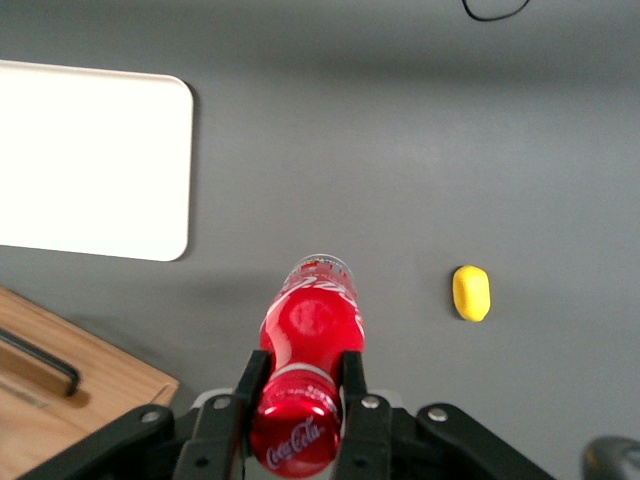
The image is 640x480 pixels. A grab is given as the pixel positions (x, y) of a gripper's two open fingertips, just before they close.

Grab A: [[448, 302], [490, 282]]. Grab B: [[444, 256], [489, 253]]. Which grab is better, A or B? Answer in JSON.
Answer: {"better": "A", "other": "misses"}

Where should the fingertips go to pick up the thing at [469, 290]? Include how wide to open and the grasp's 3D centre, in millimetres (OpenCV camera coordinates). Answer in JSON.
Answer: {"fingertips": [[446, 293], [490, 289]], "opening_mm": 66, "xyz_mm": [216, 76, 577]}

